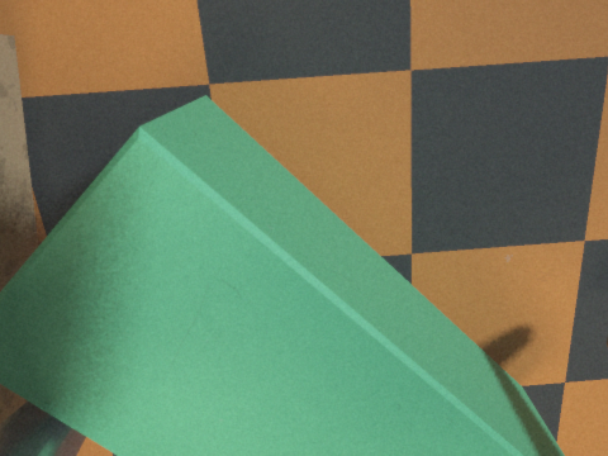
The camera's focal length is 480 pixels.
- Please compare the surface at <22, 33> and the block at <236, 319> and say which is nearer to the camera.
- the block at <236, 319>
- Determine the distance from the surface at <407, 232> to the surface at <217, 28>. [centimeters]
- 5.3 cm
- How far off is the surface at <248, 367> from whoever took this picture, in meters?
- 0.064 m
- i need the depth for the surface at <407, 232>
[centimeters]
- 9.7 cm
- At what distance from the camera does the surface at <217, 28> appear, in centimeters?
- 8.4 cm
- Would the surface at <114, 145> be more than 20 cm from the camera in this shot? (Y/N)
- N
